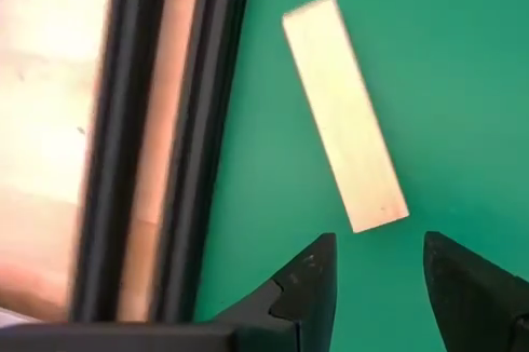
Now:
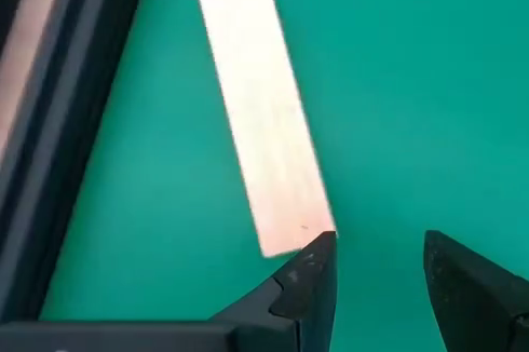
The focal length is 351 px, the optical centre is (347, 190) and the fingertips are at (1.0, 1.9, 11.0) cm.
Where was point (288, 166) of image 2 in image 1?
[365, 158]
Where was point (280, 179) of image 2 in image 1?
[359, 169]
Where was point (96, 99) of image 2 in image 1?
[219, 113]
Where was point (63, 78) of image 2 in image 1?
[199, 103]
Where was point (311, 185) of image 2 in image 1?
[385, 172]
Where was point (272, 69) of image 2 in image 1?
[348, 79]
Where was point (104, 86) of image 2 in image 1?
[224, 103]
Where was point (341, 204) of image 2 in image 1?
[414, 185]
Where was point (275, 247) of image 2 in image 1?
[361, 225]
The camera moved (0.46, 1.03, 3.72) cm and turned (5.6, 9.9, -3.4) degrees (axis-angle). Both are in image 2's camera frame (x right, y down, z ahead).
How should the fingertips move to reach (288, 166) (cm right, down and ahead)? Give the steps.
Match in image 1: (365, 158)
Lens distortion: small
With the camera's turn undone = (365, 158) rotated by (-5.6, -9.9, 3.4) degrees = (305, 192)
Disparity in y = 192 - 166 = 26 px
Pixels from centre = 192 - 190 = 2 px
Depth = (focal length * move down - pixels from centre * move ahead) / disparity = (351 * 1.03 - 2 * 3.72) / 26 = (361.53 - 7.44) / 26 = 354.09 / 26 = 13.6 cm
Right of the camera = (x - centre x) * depth / focal length = (288 - 347) * 13.6 / 351 = -2.3 cm
Down from the camera = (y - centre y) * depth / focal length = (166 - 190) * 13.6 / 351 = -0.9 cm
Offset = (right, down, depth) - fingertips = (-2.3, -0.9, 13.6) - (1.0, 1.9, 11.0) = (-3.3, -2.8, 2.6) cm
Between the fingers? no
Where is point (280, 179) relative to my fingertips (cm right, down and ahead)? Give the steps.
Match in image 1: (359, 169)
Lens distortion: small
With the camera's turn undone = (359, 169) rotated by (-5.6, -9.9, 3.4) degrees = (298, 202)
Disparity in y = 202 - 179 = 23 px
Pixels from centre = 202 - 190 = 12 px
Depth = (focal length * move down - pixels from centre * move ahead) / disparity = (351 * 1.03 - 12 * 3.72) / 23 = (361.53 - 44.64) / 23 = 316.89 / 23 = 13.8 cm
Right of the camera = (x - centre x) * depth / focal length = (280 - 347) * 13.8 / 351 = -2.6 cm
Down from the camera = (y - centre y) * depth / focal length = (179 - 190) * 13.8 / 351 = -0.4 cm
Offset = (right, down, depth) - fingertips = (-2.6, -0.4, 13.8) - (1.0, 1.9, 11.0) = (-3.6, -2.3, 2.8) cm
Between the fingers? no
